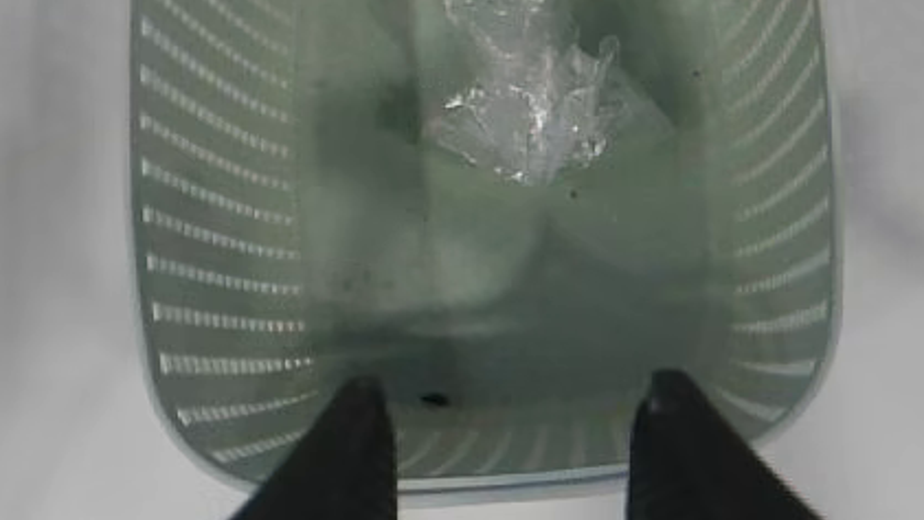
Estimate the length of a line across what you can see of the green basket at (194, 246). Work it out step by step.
True size ~ 15.7 cm
Edge pixels: (130, 95), (832, 95)
Size in the image = 832 - 130 = 702 px
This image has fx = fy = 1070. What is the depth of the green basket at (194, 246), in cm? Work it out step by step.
Depth = focal length * true size / size in the image = 1070 * 15.7 / 702 = 23.9 cm
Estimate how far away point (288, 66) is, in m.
0.33
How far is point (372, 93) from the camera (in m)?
0.33
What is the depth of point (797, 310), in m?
0.24
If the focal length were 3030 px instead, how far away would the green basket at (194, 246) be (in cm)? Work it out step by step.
Depth = focal length * true size / size in the image = 3030 * 15.7 / 702 = 67.8 cm
